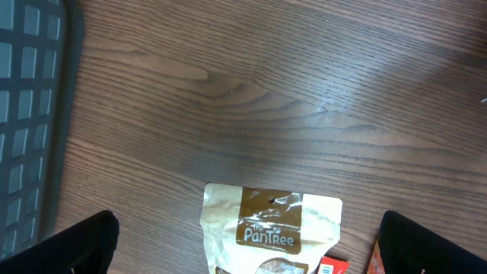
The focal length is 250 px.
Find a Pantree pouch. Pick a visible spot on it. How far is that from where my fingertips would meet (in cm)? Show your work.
Where the fingertips would meet: pixel (242, 225), depth ≈ 9.5 cm
Pantree pouch: pixel (271, 228), depth ≈ 27.1 cm
Ahead = object depth - fingertip depth = 27.1 - 9.5 = 17.6 cm
Right of the fingertips ≈ 3.0 cm
Down from the fingertips ≈ 6.6 cm
Distance = √(ahead² + right² + down²) = √(17.6² + 3.0² + 6.6²) = 19.0 cm
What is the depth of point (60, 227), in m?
0.325
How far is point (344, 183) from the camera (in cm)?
27.5
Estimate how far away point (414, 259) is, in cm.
6.9
